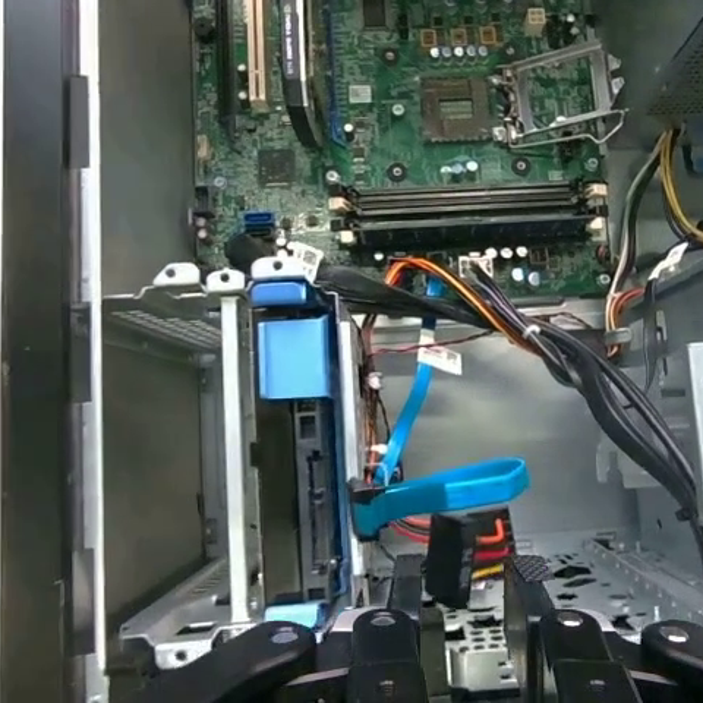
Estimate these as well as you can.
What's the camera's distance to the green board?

Depth: 35.3 centimetres.

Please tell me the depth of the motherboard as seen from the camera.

Somewhere near 35.6 centimetres.

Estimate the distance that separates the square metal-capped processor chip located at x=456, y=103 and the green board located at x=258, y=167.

About 12.8 centimetres.

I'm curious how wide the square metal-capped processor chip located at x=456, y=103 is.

The square metal-capped processor chip located at x=456, y=103: about 4.2 centimetres.

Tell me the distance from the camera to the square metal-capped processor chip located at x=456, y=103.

The square metal-capped processor chip located at x=456, y=103 sits about 35.8 centimetres away.

